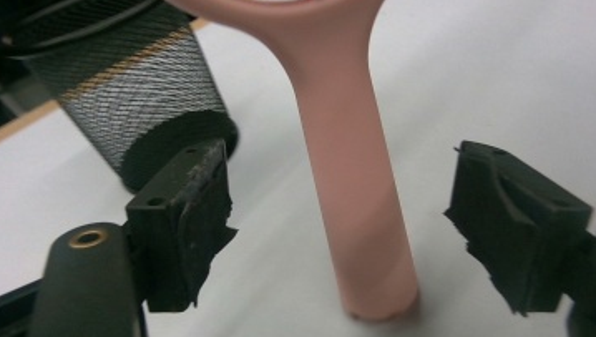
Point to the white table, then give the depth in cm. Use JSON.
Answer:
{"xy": [545, 80], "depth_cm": 21.9}

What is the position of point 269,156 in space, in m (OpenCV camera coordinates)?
(-0.017, -0.007, 0.227)

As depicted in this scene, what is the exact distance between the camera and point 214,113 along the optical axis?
0.221 meters

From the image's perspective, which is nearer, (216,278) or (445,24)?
(216,278)

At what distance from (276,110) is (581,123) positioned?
18.7 cm

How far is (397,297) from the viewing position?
4.96 inches

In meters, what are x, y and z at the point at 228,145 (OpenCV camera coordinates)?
(-0.044, -0.015, 0.236)

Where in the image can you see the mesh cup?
[127,97]

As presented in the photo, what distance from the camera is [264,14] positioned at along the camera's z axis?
0.296ft

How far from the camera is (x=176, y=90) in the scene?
0.195 metres

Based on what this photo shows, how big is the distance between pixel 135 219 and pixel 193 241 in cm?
1.4

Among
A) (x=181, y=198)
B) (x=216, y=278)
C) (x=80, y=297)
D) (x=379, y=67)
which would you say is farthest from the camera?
(x=379, y=67)

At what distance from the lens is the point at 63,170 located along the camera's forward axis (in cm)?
27.8

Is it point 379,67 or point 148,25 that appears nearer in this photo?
point 148,25

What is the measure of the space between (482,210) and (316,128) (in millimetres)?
47

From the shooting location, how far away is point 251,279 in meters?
0.164

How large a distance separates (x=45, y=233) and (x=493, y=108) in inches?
11.13

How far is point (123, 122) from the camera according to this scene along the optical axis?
19.5cm

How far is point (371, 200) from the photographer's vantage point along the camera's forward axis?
10.1cm
